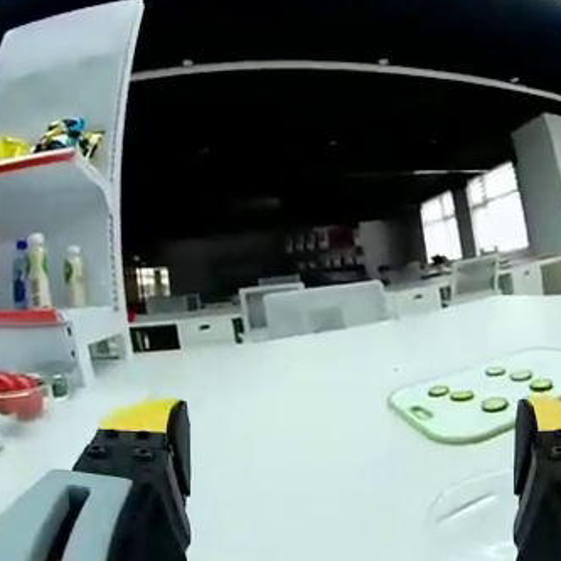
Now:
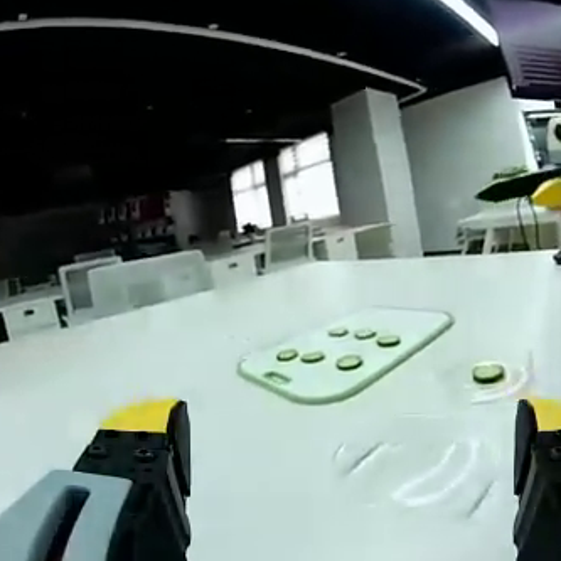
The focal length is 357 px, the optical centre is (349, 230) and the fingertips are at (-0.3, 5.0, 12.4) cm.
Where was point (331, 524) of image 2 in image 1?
out of view
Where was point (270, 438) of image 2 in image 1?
[390, 471]
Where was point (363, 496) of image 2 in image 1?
[449, 544]
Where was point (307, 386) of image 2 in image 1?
[446, 425]
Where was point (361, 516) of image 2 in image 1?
out of view
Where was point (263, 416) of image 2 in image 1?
[392, 451]
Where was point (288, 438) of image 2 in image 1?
[407, 474]
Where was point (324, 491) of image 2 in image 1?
[413, 532]
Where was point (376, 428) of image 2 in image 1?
[493, 477]
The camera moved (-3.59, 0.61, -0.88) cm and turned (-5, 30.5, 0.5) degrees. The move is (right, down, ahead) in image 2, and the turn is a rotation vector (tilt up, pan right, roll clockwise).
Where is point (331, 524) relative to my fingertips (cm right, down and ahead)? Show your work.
Match in image 1: out of view, so can't triangulate
Depth by eye ≈ 16.2 cm
Right of the camera ≈ -1.1 cm
Down from the camera ≈ 17.9 cm
Offset = (right, down, depth) - fingertips = (-1.1, 17.9, 16.2) - (-0.3, 5.0, 12.4) = (-0.8, 12.9, 3.8) cm
Between the fingers? no
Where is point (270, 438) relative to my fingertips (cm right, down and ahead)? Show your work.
Match in image 1: (390, 471)
Lens distortion: too large to triangulate
Depth by eye ≈ 27.1 cm
Right of the camera ≈ -7.0 cm
Down from the camera ≈ 18.4 cm
Offset = (right, down, depth) - fingertips = (-7.0, 18.4, 27.1) - (-0.3, 5.0, 12.4) = (-6.7, 13.4, 14.7) cm
Between the fingers? no
